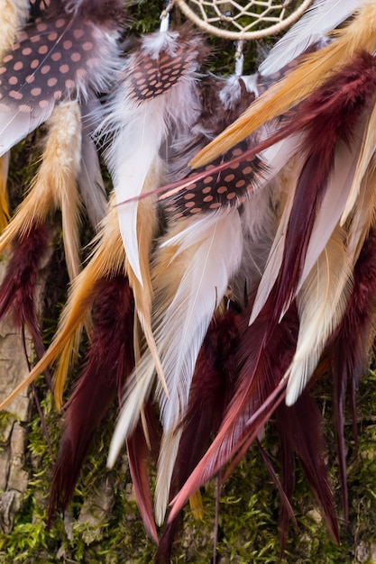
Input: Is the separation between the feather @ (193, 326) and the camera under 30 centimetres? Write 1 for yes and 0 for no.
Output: 0
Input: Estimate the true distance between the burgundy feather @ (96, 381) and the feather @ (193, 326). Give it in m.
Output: About 0.050 metres
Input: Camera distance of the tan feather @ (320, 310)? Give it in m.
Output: About 0.352 metres
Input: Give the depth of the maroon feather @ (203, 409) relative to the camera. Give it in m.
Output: About 0.364 metres
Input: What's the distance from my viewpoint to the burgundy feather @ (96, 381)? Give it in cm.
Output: About 37.5 centimetres
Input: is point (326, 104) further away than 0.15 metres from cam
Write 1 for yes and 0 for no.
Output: 1
